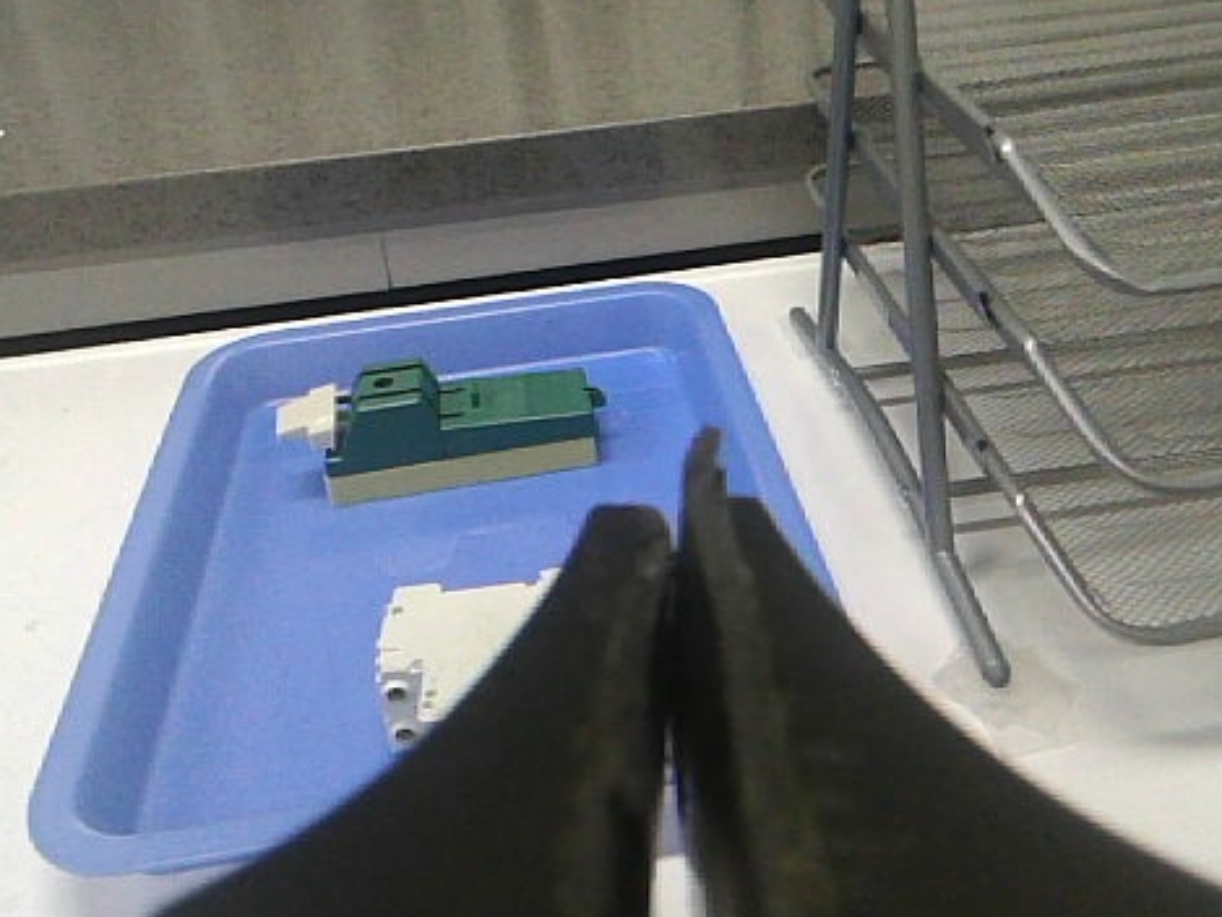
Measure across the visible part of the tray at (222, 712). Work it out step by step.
Actual span ≈ 29.7 cm
Edge pixels: (77, 676), (739, 364)
Span in pixels = sqrt((739 - 77)^2 + (676 - 364)^2) = 732 px
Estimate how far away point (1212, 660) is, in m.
0.446
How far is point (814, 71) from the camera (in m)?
0.750
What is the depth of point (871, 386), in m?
0.599
